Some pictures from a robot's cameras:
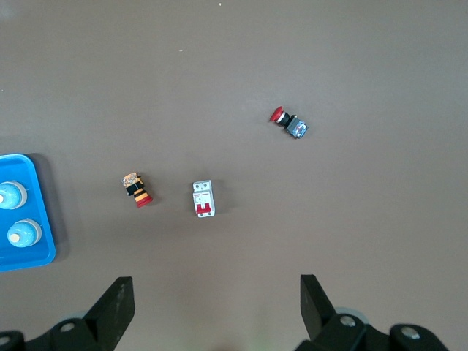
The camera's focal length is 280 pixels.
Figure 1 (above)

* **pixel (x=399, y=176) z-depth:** 66.0 centimetres
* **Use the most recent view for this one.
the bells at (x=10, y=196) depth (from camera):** 62.2 centimetres
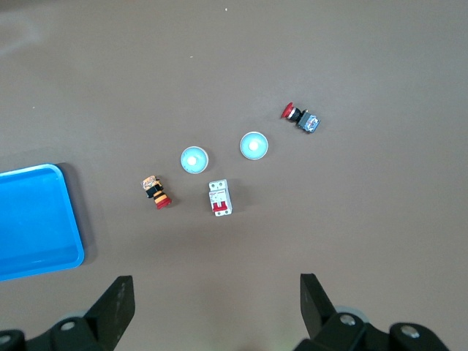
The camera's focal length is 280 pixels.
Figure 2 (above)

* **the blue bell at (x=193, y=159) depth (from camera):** 63.8 centimetres
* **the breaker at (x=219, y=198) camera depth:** 61.4 centimetres
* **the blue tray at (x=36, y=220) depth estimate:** 71.2 centimetres
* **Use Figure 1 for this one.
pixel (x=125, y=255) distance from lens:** 68.2 centimetres
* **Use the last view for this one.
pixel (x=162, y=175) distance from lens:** 68.2 centimetres
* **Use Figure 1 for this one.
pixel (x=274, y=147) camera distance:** 64.8 centimetres
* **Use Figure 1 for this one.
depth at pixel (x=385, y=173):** 65.9 centimetres
